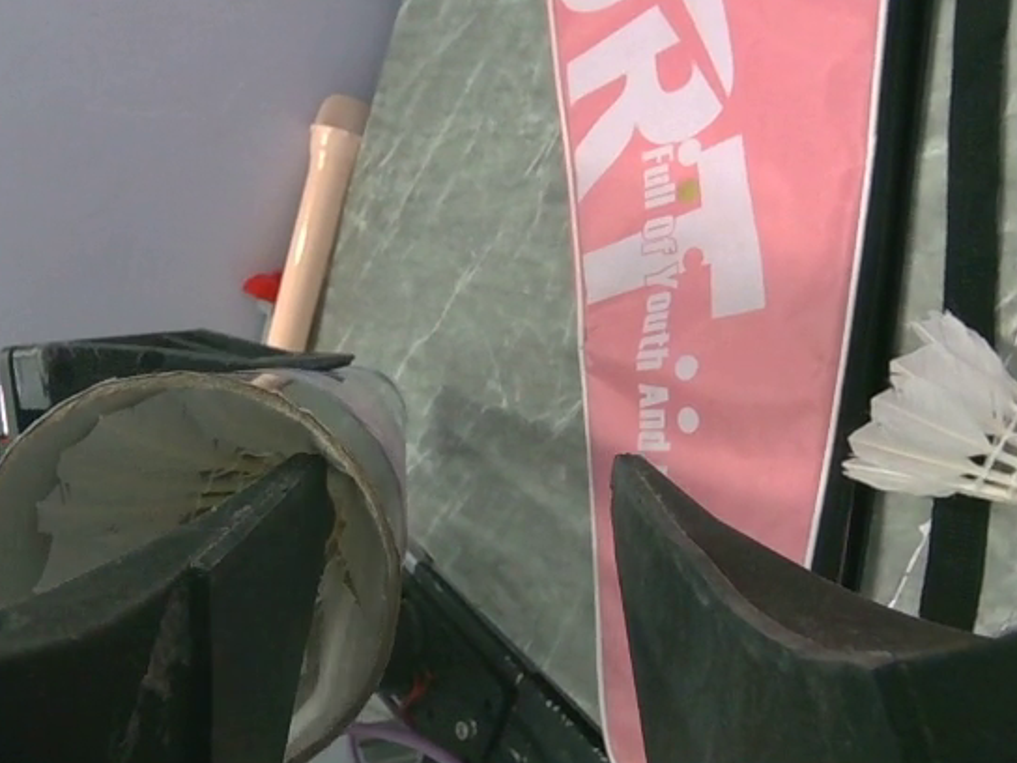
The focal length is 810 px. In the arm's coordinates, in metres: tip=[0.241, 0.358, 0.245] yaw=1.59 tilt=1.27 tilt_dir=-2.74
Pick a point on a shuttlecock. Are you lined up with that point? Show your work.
Shuttlecock: at (961, 434)
Where the gripper would land if it went straight down: (925, 500)
Offset right in the picture ≈ 0.017 m
Offset up in the picture ≈ 0.020 m
Picture right, in the arm's axes = (cos(yaw), sin(yaw)) = (cos(1.59), sin(1.59)) = (-0.019, 1.000)
Picture up, in the arm's axes = (-sin(yaw), cos(yaw)) = (-1.000, -0.019)
Move = offset right * picture right + offset up * picture up = 0.017 * (-0.019, 1.000) + 0.020 * (-1.000, -0.019) = (-0.020, 0.017) m
Target = tip + move = (0.241, 0.358) + (-0.020, 0.017) = (0.221, 0.375) m
Length of the move = sqrt((-0.020)^2 + 0.017^2) = 0.026 m
Lined up (within 0.02 m)? 0.026 >= 0.02, so no
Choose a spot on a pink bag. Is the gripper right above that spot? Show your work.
Pink bag: at (715, 12)
Where the gripper would land if it went straight down: (925, 500)
Offset right in the picture ≈ -0.077 m
Offset up in the picture ≈ 0.235 m
Picture right, in the arm's axes = (cos(yaw), sin(yaw)) = (cos(1.59), sin(1.59)) = (-0.019, 1.000)
Picture up, in the arm's axes = (-sin(yaw), cos(yaw)) = (-1.000, -0.019)
Move = offset right * picture right + offset up * picture up = -0.077 * (-0.019, 1.000) + 0.235 * (-1.000, -0.019) = (-0.234, -0.081) m
Target = tip + move = (0.241, 0.358) + (-0.234, -0.081) = (0.007, 0.277) m
Length of the move = sqrt((-0.234)^2 + (-0.081)^2) = 0.248 m
Lined up (within 0.02 m)? 0.248 >= 0.02, so no
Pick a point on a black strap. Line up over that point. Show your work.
Black strap: at (956, 554)
Where the gripper would land if it went straight down: (925, 500)
Offset right in the picture ≈ -0.007 m, after correcting for the viewing angle (in raw pixels, the point is right of the landing spot)
Offset up in the picture ≈ -0.018 m
Picture right, in the arm's axes = (cos(yaw), sin(yaw)) = (cos(1.59), sin(1.59)) = (-0.019, 1.000)
Picture up, in the arm's axes = (-sin(yaw), cos(yaw)) = (-1.000, -0.019)
Move = offset right * picture right + offset up * picture up = -0.007 * (-0.019, 1.000) + (-0.018) * (-1.000, -0.019) = (0.018, -0.007) m
Target = tip + move = (0.241, 0.358) + (0.018, -0.007) = (0.259, 0.351) m
Length of the move = sqrt(0.018^2 + (-0.007)^2) = 0.019 m
Lined up before moving (within 0.02 m)? 0.019 < 0.02, so yes
